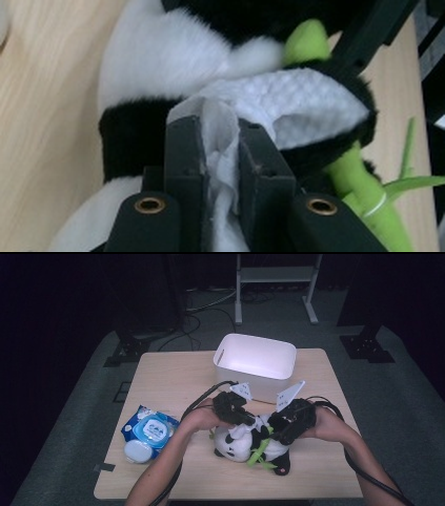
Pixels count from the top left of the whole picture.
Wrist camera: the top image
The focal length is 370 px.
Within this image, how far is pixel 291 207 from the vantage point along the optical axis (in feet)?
0.239

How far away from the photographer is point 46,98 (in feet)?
0.768

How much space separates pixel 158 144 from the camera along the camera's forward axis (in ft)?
0.368

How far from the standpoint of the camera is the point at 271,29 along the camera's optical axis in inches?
4.95

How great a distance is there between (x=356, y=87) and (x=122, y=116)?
78mm

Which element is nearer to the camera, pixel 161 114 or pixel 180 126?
pixel 180 126

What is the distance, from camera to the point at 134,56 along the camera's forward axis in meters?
0.133

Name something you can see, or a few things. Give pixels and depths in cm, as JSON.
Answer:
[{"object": "white wipe", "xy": [281, 100], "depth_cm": 10.3}]

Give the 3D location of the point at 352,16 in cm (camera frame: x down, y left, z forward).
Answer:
(-4.1, -4.8, 14.2)

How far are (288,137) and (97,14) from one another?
0.215m

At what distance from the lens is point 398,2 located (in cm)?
12.0

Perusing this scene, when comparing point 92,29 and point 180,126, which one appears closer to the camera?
point 180,126

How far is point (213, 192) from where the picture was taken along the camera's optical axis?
0.285ft

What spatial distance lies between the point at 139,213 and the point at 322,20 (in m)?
0.099

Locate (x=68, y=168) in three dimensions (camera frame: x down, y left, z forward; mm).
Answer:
(26, 96, 220)

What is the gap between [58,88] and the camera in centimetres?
23.8

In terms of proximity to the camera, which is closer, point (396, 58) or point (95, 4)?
point (95, 4)

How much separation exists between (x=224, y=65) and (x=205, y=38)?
1.1 centimetres
